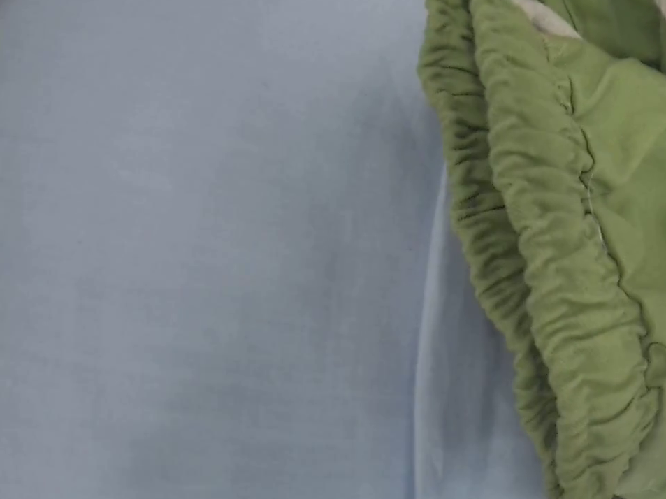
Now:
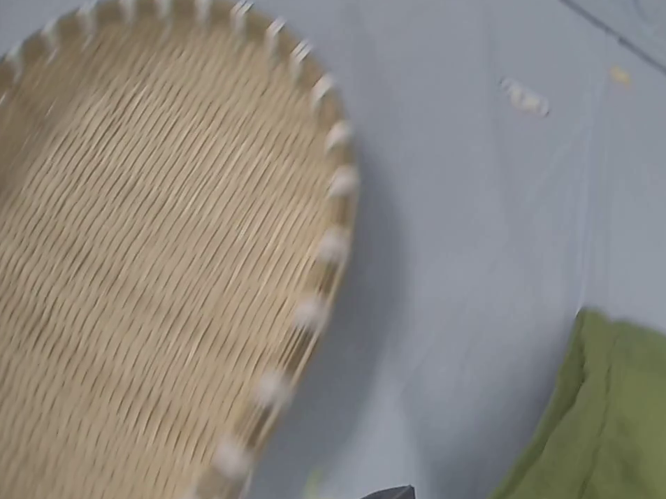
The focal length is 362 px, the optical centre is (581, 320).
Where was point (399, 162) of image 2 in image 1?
out of view
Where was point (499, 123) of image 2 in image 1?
out of view
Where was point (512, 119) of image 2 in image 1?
out of view
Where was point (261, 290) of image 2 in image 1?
out of view
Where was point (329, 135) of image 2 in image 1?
out of view
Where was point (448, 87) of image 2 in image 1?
out of view
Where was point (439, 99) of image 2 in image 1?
out of view
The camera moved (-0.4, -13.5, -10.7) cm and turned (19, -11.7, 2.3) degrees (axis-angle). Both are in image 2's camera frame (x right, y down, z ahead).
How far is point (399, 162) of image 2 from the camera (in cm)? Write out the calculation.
Match in image 1: out of view, so can't triangulate
Depth by eye ≈ 20.9 cm
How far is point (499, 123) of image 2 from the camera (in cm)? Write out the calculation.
Match in image 1: out of view, so can't triangulate
Depth by eye ≈ 27.0 cm
